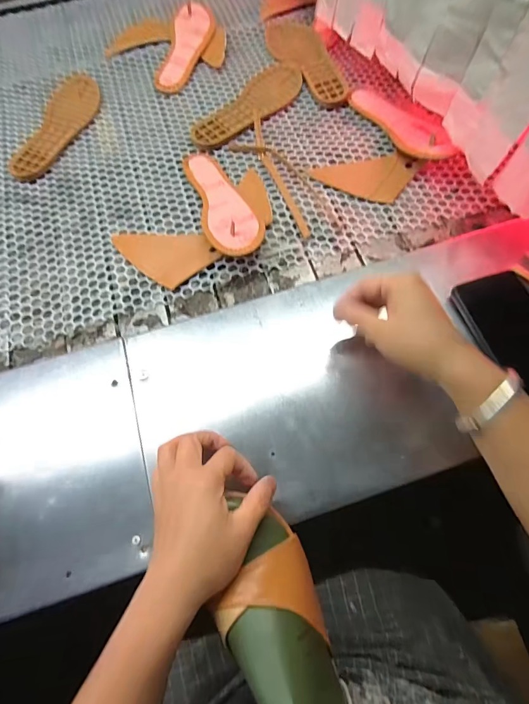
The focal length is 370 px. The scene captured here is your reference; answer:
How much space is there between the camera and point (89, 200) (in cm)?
55.2

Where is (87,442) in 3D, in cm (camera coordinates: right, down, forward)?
(-18.1, 9.3, 37.4)

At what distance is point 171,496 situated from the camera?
30.2 cm

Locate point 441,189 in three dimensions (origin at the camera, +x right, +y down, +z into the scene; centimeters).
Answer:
(25.4, -23.4, 52.8)

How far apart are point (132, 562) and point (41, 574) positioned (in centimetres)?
8.3

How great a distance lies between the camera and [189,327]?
1.396 feet

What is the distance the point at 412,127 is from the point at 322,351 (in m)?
0.398

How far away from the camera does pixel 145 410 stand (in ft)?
1.264

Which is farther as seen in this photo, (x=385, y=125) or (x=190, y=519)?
(x=385, y=125)

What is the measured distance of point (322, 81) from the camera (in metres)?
0.612

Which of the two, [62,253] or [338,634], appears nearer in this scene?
[338,634]

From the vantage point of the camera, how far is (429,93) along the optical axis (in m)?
0.477

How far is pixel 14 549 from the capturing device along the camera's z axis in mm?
340

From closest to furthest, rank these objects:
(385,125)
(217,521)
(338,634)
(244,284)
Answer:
(217,521)
(338,634)
(244,284)
(385,125)

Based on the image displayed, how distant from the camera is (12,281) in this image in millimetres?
495

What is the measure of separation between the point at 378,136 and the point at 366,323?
40.8 centimetres

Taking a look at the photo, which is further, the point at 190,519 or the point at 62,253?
the point at 62,253

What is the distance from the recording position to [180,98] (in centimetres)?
63.3

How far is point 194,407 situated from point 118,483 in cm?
10.2

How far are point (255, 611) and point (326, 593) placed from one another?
6.58 inches

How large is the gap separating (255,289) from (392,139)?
0.324m

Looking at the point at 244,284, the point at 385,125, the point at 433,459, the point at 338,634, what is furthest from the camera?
the point at 385,125

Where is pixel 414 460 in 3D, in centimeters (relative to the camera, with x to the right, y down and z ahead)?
(14.5, 10.5, 35.4)
